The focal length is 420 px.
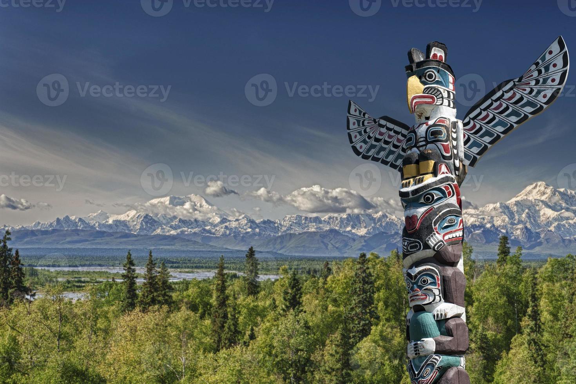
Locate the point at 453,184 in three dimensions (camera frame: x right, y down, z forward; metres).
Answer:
(5.33, -0.23, 13.44)

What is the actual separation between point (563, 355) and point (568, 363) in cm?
399

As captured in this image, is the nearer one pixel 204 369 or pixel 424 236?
pixel 424 236

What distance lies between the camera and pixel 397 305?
2304 inches

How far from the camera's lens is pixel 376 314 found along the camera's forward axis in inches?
2135

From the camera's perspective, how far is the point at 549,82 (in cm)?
1413

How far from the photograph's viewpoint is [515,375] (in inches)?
1268

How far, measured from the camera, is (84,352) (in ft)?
107

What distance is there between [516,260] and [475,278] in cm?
1333

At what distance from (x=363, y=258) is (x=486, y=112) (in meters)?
42.8

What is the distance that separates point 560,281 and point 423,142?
56657 mm

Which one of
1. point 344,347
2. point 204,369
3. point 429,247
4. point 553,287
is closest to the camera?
point 429,247

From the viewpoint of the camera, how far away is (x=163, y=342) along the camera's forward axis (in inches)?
1519

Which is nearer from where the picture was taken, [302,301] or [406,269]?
[406,269]

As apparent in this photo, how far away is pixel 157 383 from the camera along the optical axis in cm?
3203

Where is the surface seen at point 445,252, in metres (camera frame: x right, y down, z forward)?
(4.81, 1.86, 12.75)

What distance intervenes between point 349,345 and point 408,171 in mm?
36867

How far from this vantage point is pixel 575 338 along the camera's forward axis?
35188 millimetres

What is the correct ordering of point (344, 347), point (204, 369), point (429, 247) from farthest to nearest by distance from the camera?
point (344, 347) → point (204, 369) → point (429, 247)

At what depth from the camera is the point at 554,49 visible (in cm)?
1404

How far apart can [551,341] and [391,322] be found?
17.9 m

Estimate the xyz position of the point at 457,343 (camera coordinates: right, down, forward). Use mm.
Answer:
(4945, 4441, 12195)

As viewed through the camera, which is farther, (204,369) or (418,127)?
(204,369)
